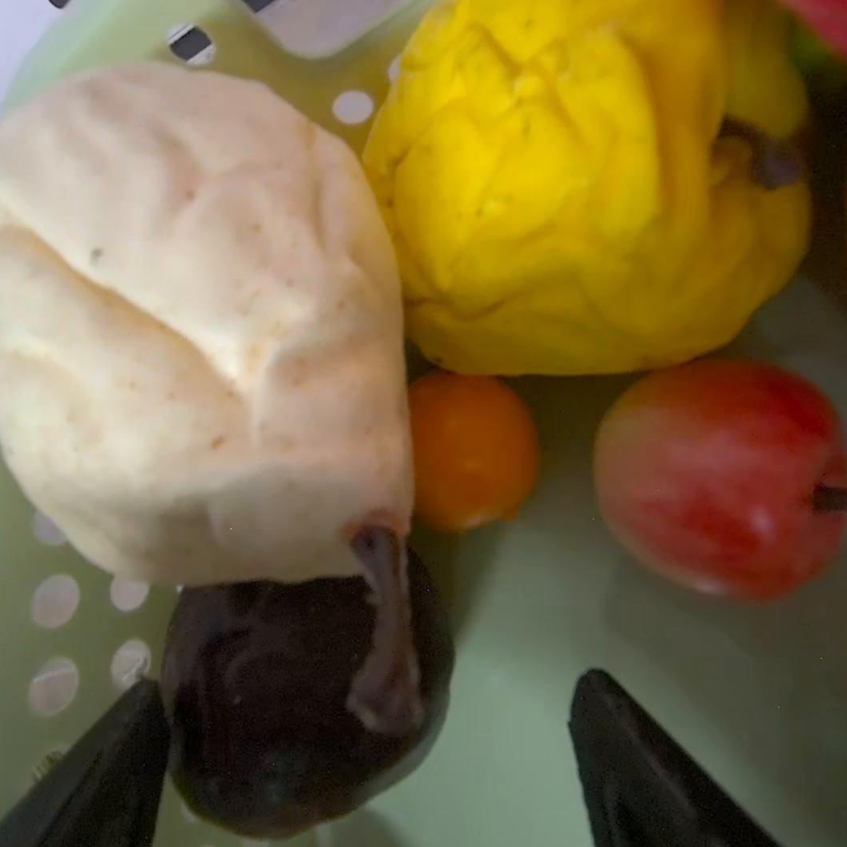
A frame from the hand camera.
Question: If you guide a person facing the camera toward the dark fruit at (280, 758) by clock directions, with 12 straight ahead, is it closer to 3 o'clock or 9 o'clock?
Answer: 3 o'clock

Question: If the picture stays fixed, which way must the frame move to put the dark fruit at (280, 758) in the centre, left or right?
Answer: Left

